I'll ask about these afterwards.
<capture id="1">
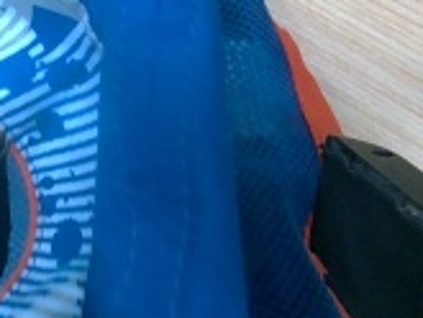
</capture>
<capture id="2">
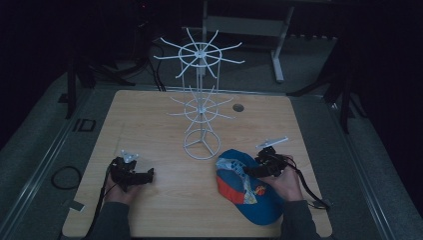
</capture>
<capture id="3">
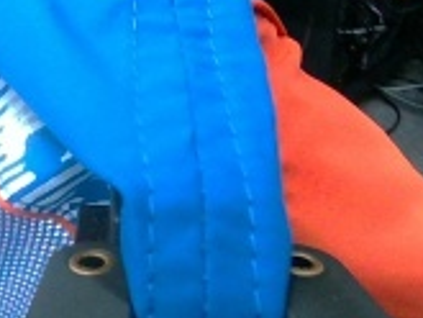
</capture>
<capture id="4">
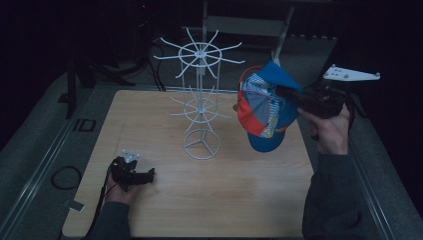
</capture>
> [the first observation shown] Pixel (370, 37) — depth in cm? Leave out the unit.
19.5
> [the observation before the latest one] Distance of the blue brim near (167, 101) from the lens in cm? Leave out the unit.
7.8
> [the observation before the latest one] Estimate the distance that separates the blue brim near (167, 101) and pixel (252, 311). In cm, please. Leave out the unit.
3.0
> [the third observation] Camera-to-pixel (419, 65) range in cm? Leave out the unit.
229.2
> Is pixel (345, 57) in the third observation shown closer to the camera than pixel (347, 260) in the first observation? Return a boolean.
false
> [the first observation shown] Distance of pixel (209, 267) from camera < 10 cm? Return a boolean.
true
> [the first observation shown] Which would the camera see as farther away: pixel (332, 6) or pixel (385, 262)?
pixel (332, 6)
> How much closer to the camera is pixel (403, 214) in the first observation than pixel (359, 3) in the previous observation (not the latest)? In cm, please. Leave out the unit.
190.1
